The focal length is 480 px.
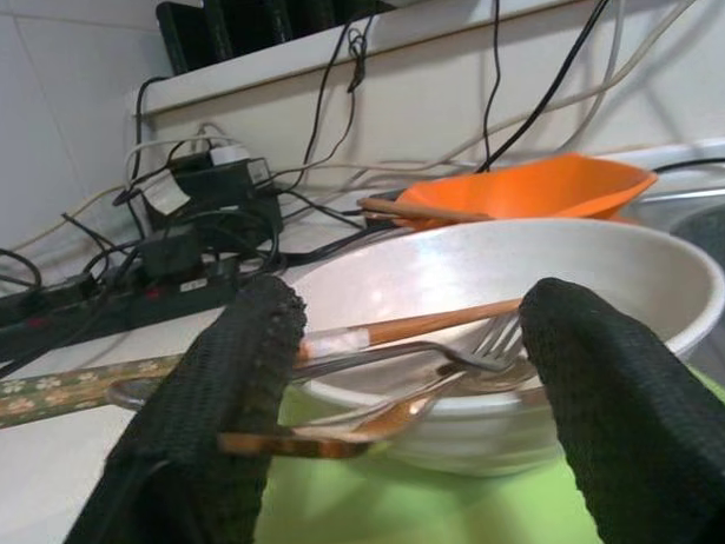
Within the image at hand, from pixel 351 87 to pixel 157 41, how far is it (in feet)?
1.469

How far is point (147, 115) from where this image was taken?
0.746 meters

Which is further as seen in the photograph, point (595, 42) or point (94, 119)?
point (94, 119)

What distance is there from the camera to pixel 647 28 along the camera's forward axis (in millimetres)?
485

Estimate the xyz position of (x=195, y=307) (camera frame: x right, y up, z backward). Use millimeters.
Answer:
(-158, -34, -449)

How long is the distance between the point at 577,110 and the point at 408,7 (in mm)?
224

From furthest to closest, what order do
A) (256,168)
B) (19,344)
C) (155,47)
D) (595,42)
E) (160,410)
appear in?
1. (155,47)
2. (256,168)
3. (595,42)
4. (19,344)
5. (160,410)

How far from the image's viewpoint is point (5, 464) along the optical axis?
265mm

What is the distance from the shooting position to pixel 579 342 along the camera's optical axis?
76 mm

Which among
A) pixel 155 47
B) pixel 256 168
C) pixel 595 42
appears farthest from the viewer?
pixel 155 47

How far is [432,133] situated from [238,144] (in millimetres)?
293

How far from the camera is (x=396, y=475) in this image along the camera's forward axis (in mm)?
180

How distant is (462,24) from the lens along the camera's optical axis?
52.3 cm

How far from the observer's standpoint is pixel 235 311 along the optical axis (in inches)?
3.44

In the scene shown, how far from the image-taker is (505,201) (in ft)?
1.440

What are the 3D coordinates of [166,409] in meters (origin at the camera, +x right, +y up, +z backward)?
(-0.026, -0.018, -0.063)

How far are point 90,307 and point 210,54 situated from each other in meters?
0.465

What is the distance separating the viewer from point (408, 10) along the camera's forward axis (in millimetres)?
535

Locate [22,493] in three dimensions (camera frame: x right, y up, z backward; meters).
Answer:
(-0.167, -0.109, -0.235)

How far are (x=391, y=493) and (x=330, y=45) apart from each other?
549mm

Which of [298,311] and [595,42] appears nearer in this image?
[298,311]

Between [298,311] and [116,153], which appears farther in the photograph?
[116,153]

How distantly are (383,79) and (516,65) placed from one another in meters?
0.164
